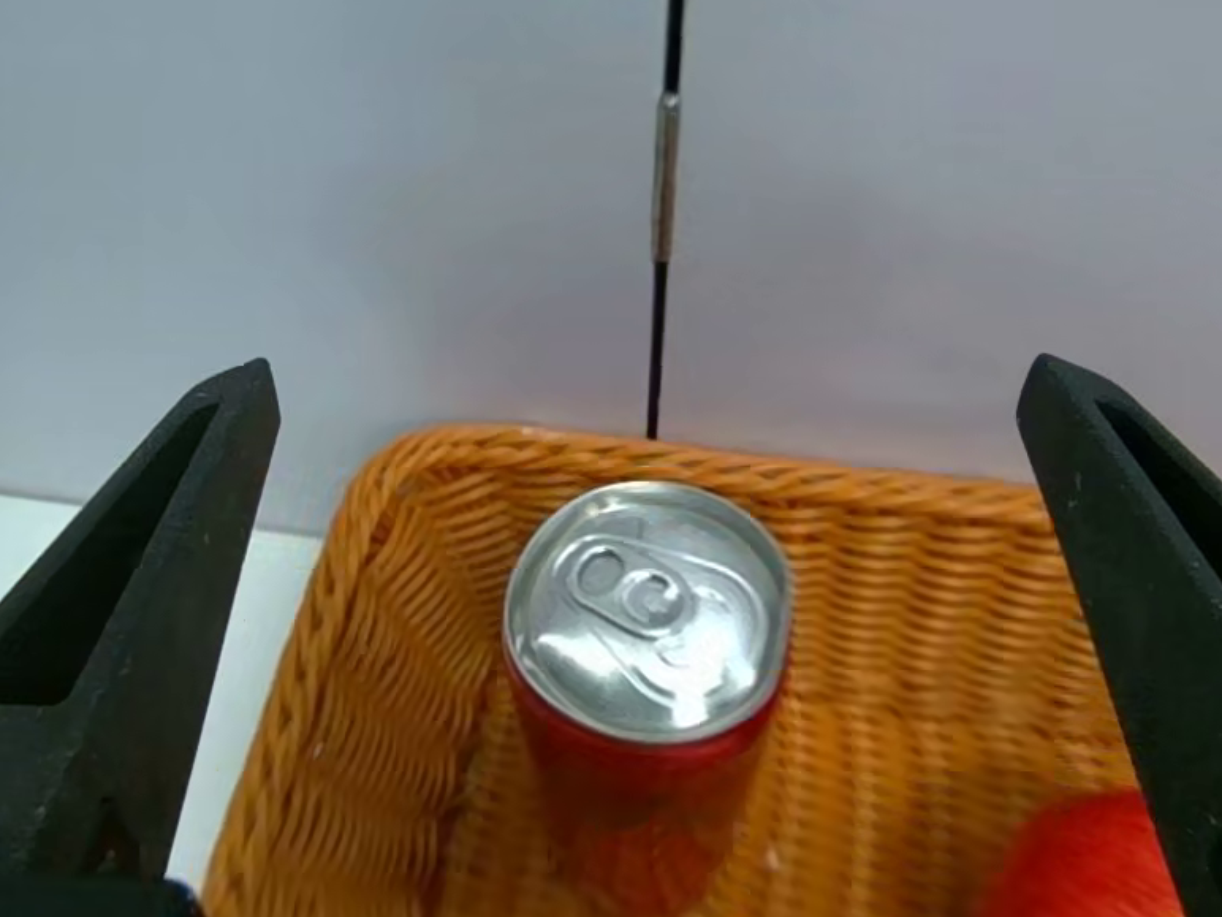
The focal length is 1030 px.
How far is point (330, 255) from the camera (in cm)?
28.7
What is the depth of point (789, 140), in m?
0.237
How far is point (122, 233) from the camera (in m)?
0.294
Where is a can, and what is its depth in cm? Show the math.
Position in the image: (649, 597)
Endpoints: (512, 686), (772, 715)
Span in the image = √((772 − 512)² + (715 − 686)²) = 262 px
True span ≈ 5.8 cm
Depth = focal length × true span ÷ span in the image = 1030 × 5.8 ÷ 262 = 22.8 cm
